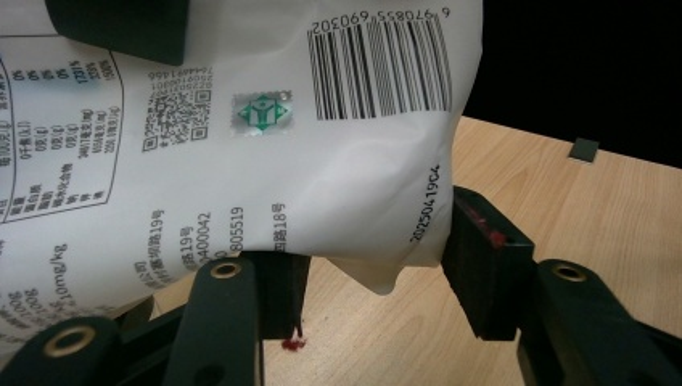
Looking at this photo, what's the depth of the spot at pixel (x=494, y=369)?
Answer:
170 mm.
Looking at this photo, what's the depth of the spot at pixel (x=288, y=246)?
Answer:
64 mm.
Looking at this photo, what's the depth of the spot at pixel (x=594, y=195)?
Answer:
281 mm.
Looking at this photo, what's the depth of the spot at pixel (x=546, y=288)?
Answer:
62 mm.
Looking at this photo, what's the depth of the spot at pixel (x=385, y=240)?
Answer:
71 mm.
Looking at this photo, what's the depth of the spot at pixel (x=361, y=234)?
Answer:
68 mm.
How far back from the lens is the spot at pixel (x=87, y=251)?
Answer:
63 mm.
